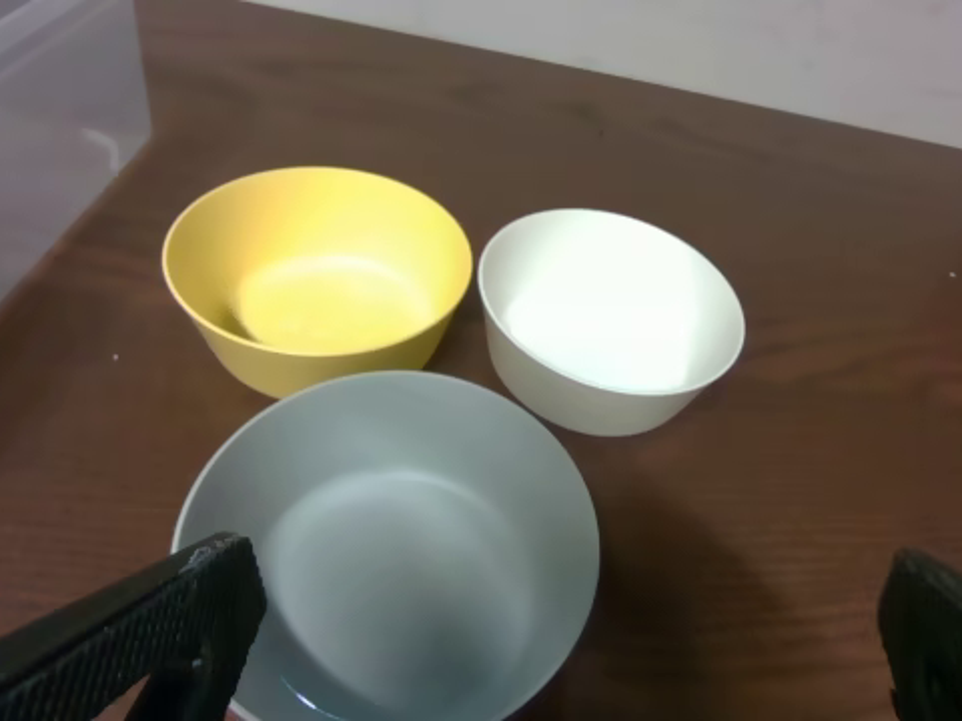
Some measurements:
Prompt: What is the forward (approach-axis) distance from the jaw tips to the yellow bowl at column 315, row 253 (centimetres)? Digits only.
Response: 23.7

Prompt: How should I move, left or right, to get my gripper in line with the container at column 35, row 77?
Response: left

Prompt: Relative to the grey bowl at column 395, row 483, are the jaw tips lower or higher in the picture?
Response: lower

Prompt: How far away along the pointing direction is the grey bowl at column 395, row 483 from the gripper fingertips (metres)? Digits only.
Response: 0.133

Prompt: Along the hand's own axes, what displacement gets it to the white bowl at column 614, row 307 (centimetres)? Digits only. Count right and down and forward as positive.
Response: [+2.6, +4.6, +24.8]

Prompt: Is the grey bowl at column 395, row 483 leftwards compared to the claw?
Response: yes

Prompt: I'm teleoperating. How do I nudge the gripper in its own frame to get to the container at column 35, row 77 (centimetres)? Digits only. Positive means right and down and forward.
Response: [-20.6, -6.7, +19.9]

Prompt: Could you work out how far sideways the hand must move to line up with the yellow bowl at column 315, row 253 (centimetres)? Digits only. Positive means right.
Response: -12.2

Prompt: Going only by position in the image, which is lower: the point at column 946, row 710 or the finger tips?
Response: the point at column 946, row 710

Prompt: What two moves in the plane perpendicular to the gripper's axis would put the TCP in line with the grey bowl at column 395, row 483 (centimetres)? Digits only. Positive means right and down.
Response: [-6.4, +7.5]

